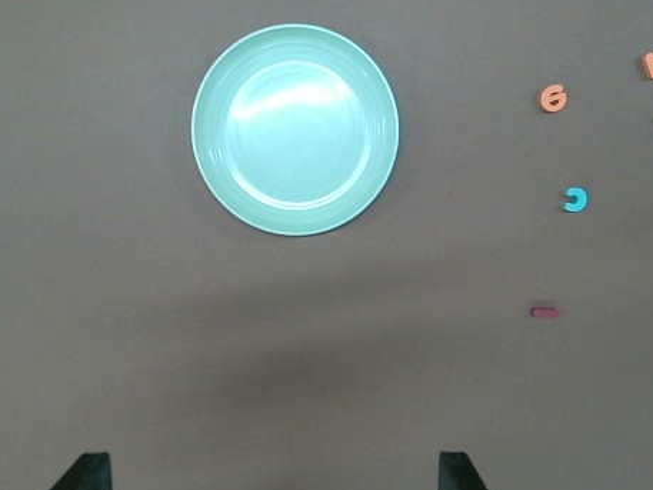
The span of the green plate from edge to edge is 20 centimeters.
